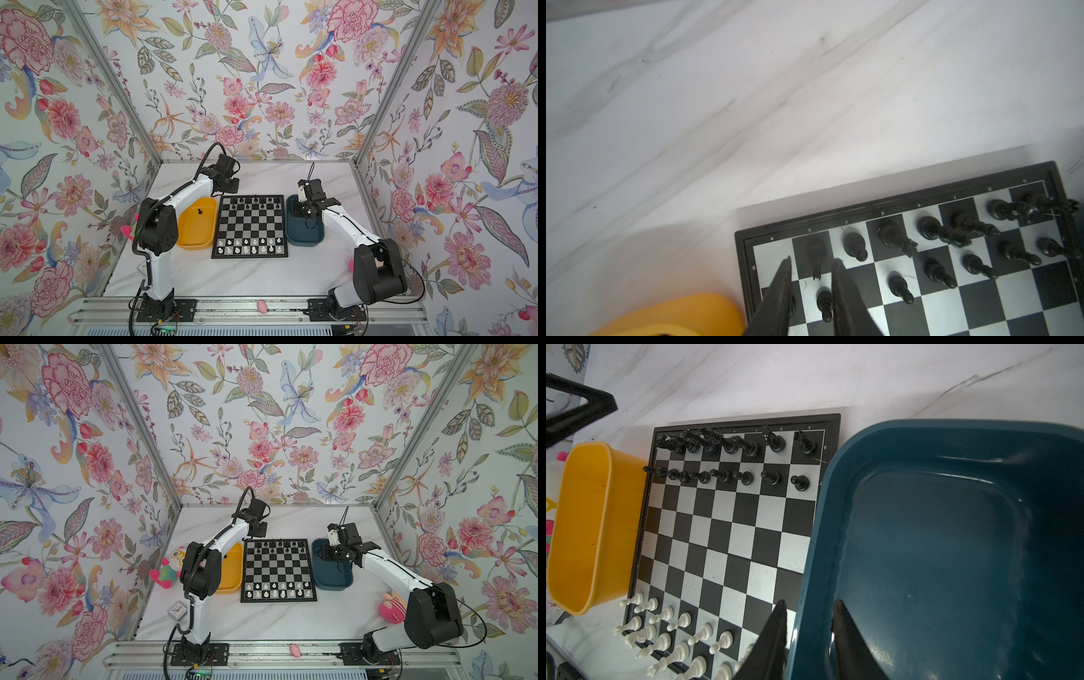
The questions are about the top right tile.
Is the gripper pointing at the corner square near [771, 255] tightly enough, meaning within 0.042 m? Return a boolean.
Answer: False
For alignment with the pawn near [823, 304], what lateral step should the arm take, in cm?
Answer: Right: 1 cm.
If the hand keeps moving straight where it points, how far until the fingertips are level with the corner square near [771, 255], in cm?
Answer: 6 cm.
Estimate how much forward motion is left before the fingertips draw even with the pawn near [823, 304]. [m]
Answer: 0.03 m.
